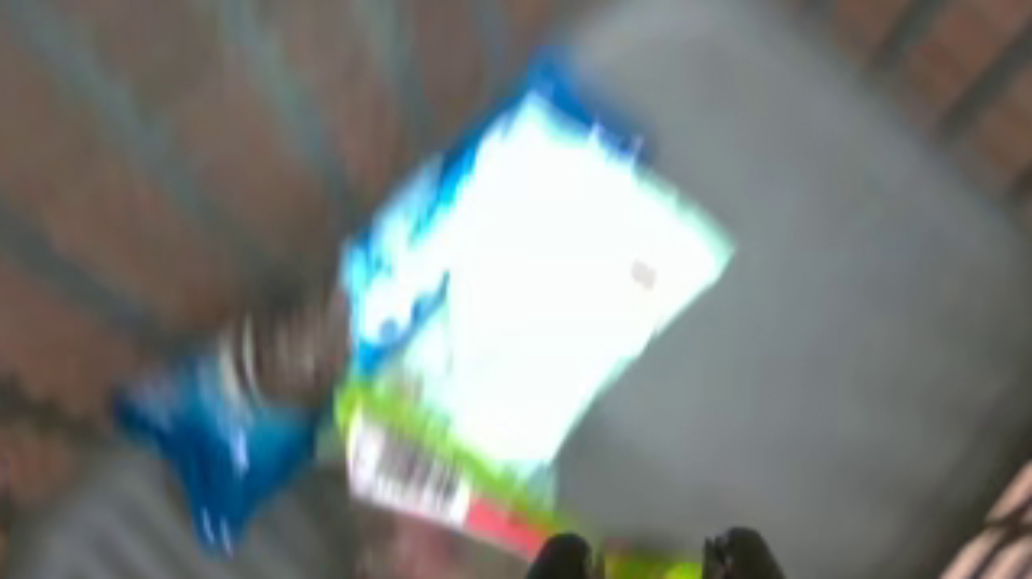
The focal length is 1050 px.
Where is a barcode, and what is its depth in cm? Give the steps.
Pixel: (406, 477)
Opposite edges: (351, 453), (466, 504)
Size in the image = √((466 − 351)² + (504 − 453)²) = 126 px
Physical size ≈ 3.9 cm
Distance from the camera = focal length × physical size / size in the image = 1050 × 3.9 / 126 = 32.5 cm
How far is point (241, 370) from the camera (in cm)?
33.8
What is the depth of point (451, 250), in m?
0.370
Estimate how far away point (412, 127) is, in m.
0.368
